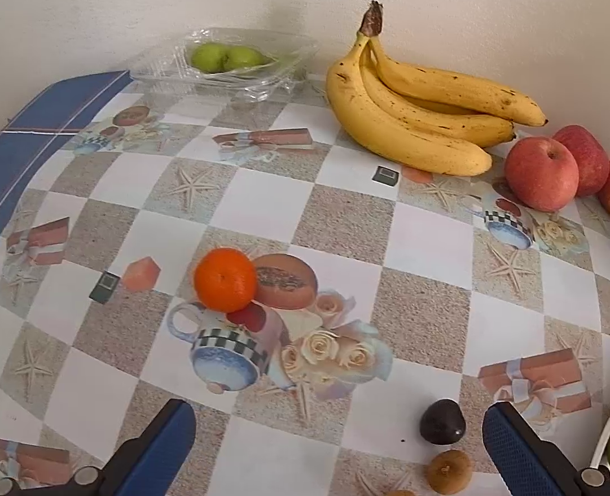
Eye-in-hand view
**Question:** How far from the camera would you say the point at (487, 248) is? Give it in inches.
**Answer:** 9.5 in

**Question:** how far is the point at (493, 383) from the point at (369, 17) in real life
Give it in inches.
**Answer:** 12.5 in

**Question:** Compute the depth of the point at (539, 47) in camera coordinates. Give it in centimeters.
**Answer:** 27.0 cm

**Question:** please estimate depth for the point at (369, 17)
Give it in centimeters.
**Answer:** 26.6 cm

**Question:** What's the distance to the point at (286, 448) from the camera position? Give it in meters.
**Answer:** 0.169 m

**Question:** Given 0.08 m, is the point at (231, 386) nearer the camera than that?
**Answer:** nope

